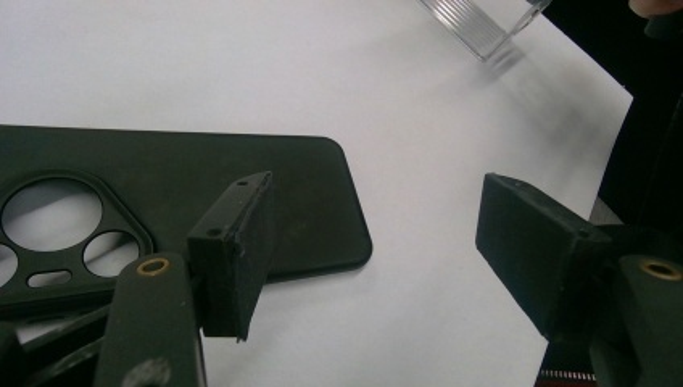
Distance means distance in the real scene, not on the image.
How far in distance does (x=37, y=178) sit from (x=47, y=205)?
1.1 centimetres

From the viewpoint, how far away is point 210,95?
0.196 m

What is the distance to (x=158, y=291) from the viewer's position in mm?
62

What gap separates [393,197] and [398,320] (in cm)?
7.3

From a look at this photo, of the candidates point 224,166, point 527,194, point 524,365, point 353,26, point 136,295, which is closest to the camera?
point 136,295

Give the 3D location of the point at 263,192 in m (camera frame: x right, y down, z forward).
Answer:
(-0.021, 0.000, 0.093)

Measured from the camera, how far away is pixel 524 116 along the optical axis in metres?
0.330

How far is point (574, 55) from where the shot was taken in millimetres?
454

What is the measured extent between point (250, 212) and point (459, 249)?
0.552 ft

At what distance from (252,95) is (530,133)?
25.5 centimetres

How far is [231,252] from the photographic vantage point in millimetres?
70

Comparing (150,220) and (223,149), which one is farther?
(223,149)

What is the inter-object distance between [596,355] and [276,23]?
25.5 centimetres

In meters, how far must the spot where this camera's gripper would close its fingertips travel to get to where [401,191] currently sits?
0.113

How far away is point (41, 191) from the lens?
0.441 ft

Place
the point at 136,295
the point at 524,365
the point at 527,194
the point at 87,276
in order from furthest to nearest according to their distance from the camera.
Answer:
1. the point at 524,365
2. the point at 87,276
3. the point at 527,194
4. the point at 136,295

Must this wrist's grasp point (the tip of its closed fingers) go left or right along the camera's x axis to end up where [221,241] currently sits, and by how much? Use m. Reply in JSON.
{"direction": "left", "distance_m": 0.033}

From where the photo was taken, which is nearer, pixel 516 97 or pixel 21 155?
pixel 21 155

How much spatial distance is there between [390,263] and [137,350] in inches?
6.06

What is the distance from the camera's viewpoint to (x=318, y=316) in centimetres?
16.2

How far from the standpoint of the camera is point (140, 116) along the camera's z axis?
0.173 m

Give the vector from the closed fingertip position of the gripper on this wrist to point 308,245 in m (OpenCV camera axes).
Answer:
(-0.026, 0.023, 0.055)

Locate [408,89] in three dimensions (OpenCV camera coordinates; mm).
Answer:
(52, -82, 275)

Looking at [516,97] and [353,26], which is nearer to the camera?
[353,26]

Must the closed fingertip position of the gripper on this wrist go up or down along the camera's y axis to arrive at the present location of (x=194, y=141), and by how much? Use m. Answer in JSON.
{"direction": "up", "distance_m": 0.027}

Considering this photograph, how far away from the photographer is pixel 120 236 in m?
0.140

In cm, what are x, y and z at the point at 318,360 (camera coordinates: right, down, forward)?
(-1.0, 7.3, 15.3)
